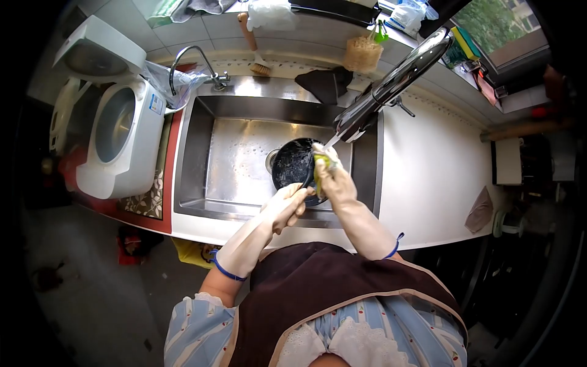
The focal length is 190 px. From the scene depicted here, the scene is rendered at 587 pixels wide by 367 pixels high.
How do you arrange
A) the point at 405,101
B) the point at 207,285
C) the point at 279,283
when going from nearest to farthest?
the point at 279,283
the point at 207,285
the point at 405,101

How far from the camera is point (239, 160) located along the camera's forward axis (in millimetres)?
740

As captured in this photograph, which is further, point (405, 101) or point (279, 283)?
point (405, 101)

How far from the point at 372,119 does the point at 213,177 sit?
0.65 meters

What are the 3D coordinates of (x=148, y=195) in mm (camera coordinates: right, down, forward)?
(-493, 44, 463)

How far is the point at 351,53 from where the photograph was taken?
38.0 cm

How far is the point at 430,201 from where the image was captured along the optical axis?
0.60 m

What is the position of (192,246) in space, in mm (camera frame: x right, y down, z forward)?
(-444, 266, 651)

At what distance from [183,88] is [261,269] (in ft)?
1.76

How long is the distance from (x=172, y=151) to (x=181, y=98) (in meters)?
0.17

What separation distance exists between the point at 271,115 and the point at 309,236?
67.8cm

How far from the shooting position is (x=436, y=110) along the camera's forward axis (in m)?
0.60

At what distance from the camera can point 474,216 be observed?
0.61m

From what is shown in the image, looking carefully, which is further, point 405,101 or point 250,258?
point 405,101

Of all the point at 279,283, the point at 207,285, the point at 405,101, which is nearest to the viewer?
the point at 279,283

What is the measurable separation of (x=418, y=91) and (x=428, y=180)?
1.154 ft

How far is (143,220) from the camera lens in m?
0.46

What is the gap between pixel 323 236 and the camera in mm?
495

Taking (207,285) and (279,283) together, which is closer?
(279,283)

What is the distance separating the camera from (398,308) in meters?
0.20

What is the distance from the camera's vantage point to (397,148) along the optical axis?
0.58 meters

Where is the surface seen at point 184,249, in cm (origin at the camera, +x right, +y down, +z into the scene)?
(-46.1, 26.9, 60.9)

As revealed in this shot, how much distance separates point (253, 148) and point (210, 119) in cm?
22.7
